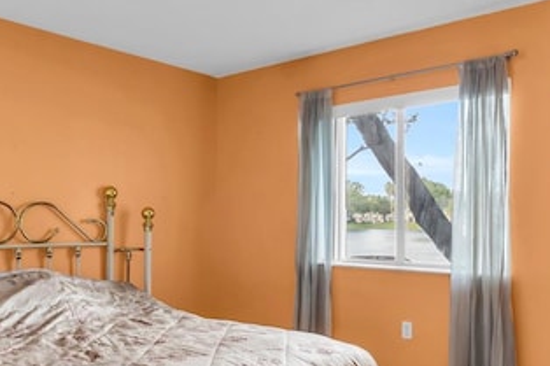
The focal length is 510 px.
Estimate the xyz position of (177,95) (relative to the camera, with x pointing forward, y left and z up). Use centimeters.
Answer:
(435, 82, 72)

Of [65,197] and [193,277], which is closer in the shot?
[65,197]

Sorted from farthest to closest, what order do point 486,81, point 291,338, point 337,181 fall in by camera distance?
1. point 337,181
2. point 486,81
3. point 291,338

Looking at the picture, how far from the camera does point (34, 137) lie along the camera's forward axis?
3383 mm

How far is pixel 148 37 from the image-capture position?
362cm

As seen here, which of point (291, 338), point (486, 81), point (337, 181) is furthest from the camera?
point (337, 181)

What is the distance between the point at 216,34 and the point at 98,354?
228cm

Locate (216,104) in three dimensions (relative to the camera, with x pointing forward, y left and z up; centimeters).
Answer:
(469, 54, 70)

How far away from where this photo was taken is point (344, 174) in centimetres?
397

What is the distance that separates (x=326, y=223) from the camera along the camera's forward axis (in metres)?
3.84

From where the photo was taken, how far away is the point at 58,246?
340 centimetres

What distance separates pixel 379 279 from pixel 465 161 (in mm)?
1002

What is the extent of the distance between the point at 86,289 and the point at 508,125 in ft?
8.84

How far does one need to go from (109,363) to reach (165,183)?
237cm

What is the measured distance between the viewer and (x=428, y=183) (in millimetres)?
3524

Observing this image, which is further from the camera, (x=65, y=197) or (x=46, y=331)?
(x=65, y=197)

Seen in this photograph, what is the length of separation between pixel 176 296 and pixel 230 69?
1.98 m

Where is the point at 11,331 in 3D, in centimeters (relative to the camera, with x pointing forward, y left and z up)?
(240, 127, -72)

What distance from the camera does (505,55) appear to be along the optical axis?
3085mm

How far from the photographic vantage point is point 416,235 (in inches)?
139

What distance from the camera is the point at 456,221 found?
10.4 ft

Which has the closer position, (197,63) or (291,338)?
(291,338)

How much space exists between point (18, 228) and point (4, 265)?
0.25 meters
